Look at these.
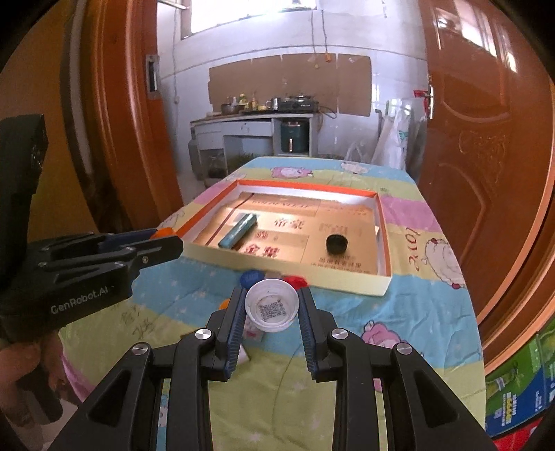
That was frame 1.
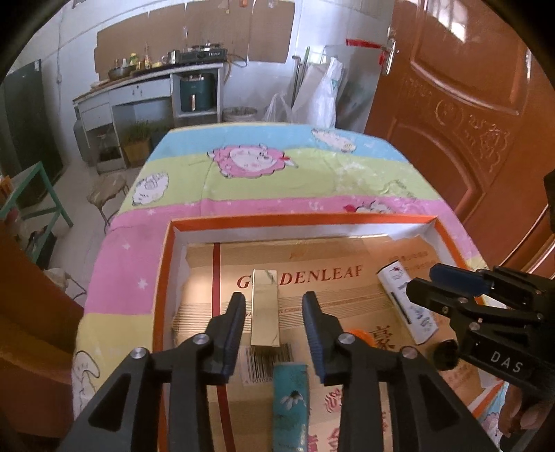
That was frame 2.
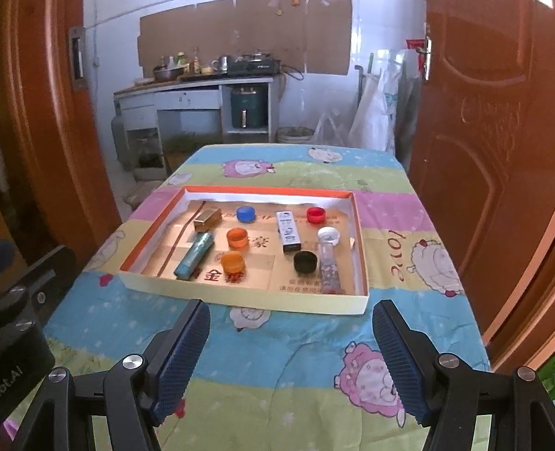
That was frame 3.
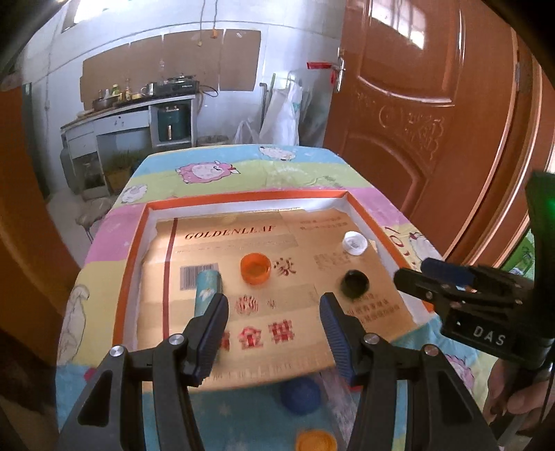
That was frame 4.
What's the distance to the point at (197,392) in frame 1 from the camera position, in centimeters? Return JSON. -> {"estimate_cm": 4.9}
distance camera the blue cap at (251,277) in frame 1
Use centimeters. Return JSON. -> {"estimate_cm": 24.7}
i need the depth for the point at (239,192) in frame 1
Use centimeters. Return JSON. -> {"estimate_cm": 46.1}
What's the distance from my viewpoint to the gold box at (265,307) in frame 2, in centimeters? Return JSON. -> {"estimate_cm": 13.5}
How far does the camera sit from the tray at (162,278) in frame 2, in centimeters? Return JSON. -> {"estimate_cm": 13.5}
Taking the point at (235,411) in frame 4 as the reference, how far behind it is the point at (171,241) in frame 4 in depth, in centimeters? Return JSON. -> {"estimate_cm": 11.5}
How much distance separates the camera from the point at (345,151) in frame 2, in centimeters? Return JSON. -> {"estimate_cm": 36.5}
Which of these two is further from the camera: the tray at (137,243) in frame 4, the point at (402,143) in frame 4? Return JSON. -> {"estimate": "point at (402,143) in frame 4"}
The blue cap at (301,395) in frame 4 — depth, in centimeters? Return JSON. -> {"estimate_cm": 12.6}
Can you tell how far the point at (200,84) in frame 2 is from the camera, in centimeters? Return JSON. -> {"estimate_cm": 110.4}
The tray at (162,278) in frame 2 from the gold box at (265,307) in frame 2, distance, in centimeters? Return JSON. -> {"estimate_cm": 7.5}
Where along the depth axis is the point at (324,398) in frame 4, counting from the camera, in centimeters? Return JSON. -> {"estimate_cm": 12.5}
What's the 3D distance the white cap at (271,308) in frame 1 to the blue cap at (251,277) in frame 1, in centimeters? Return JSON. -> {"estimate_cm": 13.3}
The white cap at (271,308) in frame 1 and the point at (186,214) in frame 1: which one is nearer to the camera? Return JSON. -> {"estimate": "white cap at (271,308) in frame 1"}
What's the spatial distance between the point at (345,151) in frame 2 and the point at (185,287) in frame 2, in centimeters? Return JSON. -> {"estimate_cm": 36.1}
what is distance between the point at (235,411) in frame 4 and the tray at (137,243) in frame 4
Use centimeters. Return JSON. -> {"estimate_cm": 19.3}
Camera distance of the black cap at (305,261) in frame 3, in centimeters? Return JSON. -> {"estimate_cm": 35.0}
